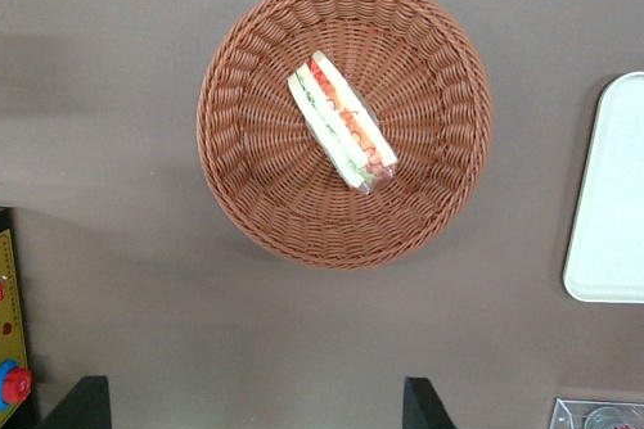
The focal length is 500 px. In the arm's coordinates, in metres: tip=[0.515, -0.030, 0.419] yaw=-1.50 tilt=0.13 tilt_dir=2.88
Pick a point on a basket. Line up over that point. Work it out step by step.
Basket: pixel (399, 48)
Where the gripper would land: (300, 167)
Error right in the picture: about 0.102 m
Error up in the picture: about 0.123 m
Picture right, in the arm's axes = (cos(yaw), sin(yaw)) = (cos(-1.50), sin(-1.50)) = (0.071, -0.997)
Picture up, in the arm's axes = (-sin(yaw), cos(yaw)) = (0.997, 0.071)
Move = error right * picture right + error up * picture up = 0.102 * (0.071, -0.997) + 0.123 * (0.997, 0.071) = (0.130, -0.093) m
Goal = tip + move = (0.515, -0.030) + (0.130, -0.093) = (0.645, -0.123) m
Distance to move = sqrt(0.130^2 + (-0.093)^2) = 0.160 m
Lined up before the move (within 0.02 m)? 0.160 >= 0.02, so no
